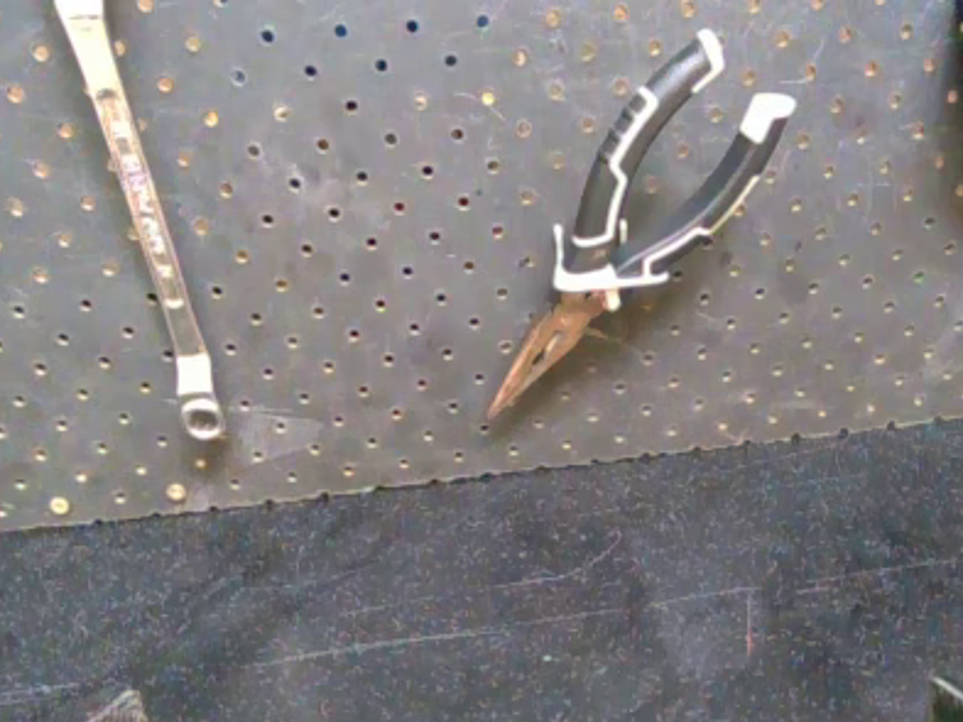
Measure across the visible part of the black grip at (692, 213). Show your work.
True size ≈ 8.1 cm
Edge pixels: (635, 277), (792, 102)
Apparent size = √((792 − 635)² + (277 − 102)²) = 235 px
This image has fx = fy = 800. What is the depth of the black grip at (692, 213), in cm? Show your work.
Depth = focal length × true size / apparent size = 800 × 8.1 / 235 = 27.6 cm
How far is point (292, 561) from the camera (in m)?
0.338
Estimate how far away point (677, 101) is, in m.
0.276
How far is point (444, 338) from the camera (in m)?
0.345
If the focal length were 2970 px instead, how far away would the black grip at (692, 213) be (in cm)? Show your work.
Depth = focal length × true size / apparent size = 2970 × 8.1 / 235 = 102.4 cm
